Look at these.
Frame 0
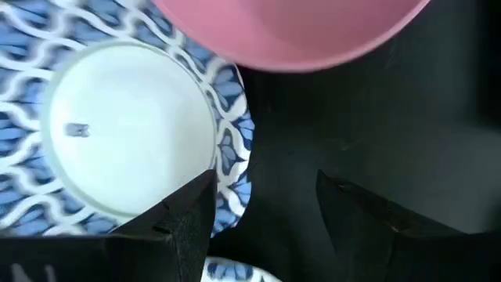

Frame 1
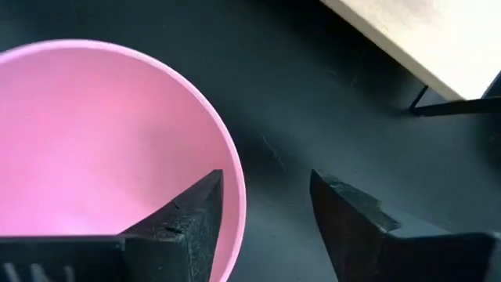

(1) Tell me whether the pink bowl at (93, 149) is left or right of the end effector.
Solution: left
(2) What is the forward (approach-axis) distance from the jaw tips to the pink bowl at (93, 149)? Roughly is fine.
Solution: approximately 54 mm
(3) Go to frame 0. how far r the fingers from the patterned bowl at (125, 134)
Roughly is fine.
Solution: approximately 134 mm
